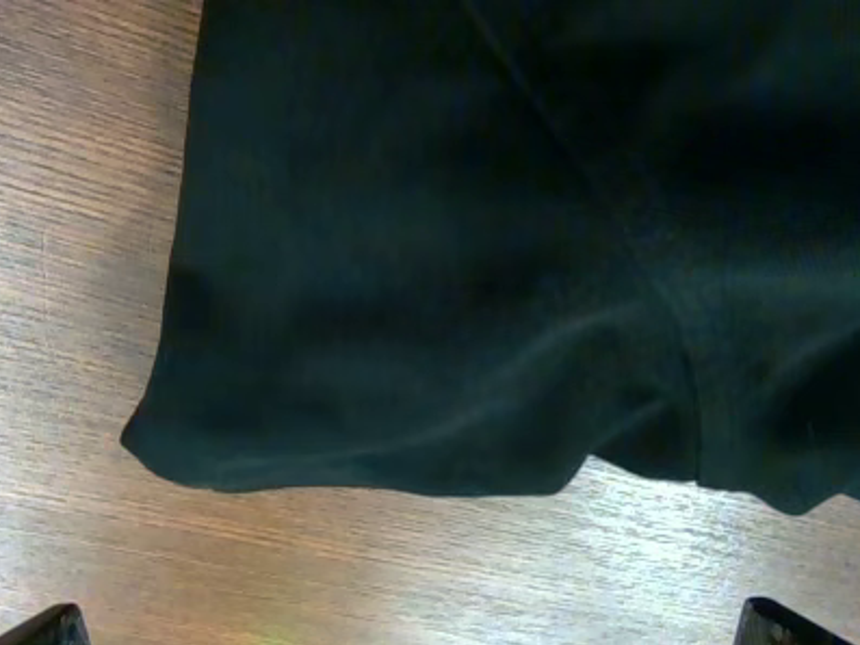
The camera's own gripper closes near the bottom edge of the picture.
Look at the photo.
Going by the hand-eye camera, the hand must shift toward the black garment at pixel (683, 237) up.
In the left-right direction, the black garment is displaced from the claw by 4.5 centimeters to the right.
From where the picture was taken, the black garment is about 11.8 centimeters away.
